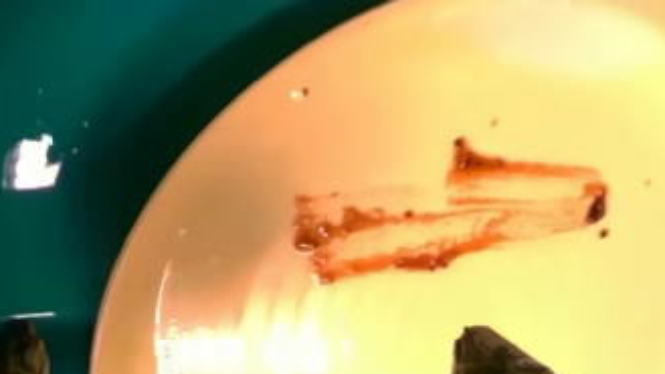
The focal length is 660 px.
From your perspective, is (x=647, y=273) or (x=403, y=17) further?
(x=647, y=273)

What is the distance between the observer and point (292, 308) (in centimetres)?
16.6

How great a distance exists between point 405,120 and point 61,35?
7.6 cm

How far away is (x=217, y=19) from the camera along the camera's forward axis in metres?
0.132

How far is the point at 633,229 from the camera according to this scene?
180 millimetres

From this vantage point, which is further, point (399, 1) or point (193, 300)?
point (193, 300)

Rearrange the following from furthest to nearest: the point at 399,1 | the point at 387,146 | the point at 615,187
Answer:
the point at 615,187 > the point at 387,146 > the point at 399,1

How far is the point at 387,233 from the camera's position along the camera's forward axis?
16.3cm

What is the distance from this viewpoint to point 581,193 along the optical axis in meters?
0.170

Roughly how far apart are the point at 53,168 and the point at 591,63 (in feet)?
0.401

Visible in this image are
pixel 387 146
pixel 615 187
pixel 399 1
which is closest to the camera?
pixel 399 1

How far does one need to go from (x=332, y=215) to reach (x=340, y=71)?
3.6 cm

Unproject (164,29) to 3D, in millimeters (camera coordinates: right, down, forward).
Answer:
(-35, -32, 130)

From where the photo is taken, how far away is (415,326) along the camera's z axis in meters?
0.179

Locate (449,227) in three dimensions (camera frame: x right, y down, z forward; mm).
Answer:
(28, 9, 166)

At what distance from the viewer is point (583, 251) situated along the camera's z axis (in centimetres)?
18.0

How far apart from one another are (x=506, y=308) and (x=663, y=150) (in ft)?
0.181

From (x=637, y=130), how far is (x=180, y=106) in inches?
4.23

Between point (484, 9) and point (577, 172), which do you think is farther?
point (577, 172)

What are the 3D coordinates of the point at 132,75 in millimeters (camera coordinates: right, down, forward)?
(-42, -23, 134)

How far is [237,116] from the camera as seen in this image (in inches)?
5.30

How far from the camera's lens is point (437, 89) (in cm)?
14.7

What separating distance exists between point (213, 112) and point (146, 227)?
29 mm
